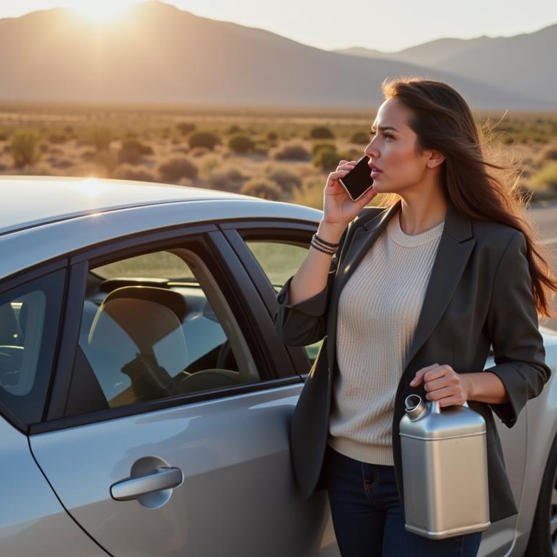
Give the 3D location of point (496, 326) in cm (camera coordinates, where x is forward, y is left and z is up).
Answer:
(248, -56, -12)

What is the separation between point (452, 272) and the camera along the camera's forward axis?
243 cm

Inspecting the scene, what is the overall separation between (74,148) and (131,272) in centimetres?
3793

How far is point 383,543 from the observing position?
2.45 metres

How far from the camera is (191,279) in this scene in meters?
3.79

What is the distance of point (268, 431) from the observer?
8.37 feet

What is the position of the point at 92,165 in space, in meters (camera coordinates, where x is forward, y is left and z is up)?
(35.11, 6.69, 4.07)

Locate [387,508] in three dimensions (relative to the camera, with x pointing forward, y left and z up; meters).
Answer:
(2.49, -0.28, -0.59)

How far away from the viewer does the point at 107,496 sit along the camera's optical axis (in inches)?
80.8

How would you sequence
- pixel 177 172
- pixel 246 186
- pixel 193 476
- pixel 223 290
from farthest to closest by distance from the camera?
pixel 177 172, pixel 246 186, pixel 223 290, pixel 193 476

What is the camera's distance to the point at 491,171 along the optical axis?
2563mm

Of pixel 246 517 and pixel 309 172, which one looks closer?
pixel 246 517

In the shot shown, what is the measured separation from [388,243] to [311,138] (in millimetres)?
64034

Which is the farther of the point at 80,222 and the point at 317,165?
the point at 317,165

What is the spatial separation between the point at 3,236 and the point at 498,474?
1.35 metres

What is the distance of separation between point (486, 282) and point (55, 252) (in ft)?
3.47

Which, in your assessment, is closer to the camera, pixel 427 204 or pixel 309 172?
pixel 427 204

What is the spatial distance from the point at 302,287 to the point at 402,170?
406 millimetres

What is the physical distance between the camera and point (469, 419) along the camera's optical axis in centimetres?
216

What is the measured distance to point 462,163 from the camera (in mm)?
2515

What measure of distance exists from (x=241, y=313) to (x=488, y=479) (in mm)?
799

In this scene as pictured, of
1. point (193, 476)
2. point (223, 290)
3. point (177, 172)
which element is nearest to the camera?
point (193, 476)

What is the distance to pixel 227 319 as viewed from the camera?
2735 mm
